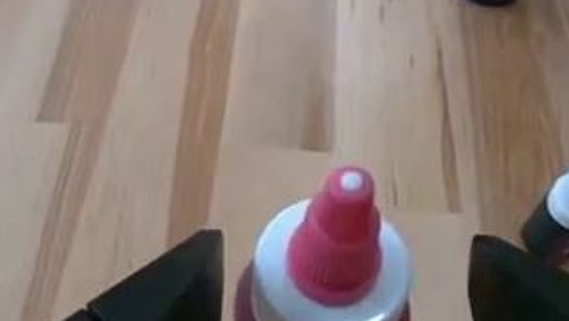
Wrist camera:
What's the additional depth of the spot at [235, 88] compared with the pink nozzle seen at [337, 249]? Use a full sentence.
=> The range offset of the spot at [235, 88] beyond the pink nozzle seen at [337, 249] is 6.0 in.
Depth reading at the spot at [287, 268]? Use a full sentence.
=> From the lens, the spot at [287, 268] is about 4.2 in away.
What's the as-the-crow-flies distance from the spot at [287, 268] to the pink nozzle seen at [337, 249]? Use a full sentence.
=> The pink nozzle seen at [337, 249] lies at a distance from the spot at [287, 268] of about 0.5 in.
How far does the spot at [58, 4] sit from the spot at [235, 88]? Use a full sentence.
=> The distance from the spot at [235, 88] to the spot at [58, 4] is 3.6 in.
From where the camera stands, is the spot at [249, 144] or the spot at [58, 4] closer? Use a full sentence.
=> In the depth comparison of the spot at [249, 144] and the spot at [58, 4], the closer one is the spot at [249, 144].
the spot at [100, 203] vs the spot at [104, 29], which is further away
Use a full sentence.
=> Seen from the camera, of the spot at [100, 203] and the spot at [104, 29] the further one is the spot at [104, 29].
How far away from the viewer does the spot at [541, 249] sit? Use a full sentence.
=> The spot at [541, 249] is at a depth of 8.2 in.
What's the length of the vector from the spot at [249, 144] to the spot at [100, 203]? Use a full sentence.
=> distance from the spot at [249, 144] to the spot at [100, 203] is roughly 2.3 in
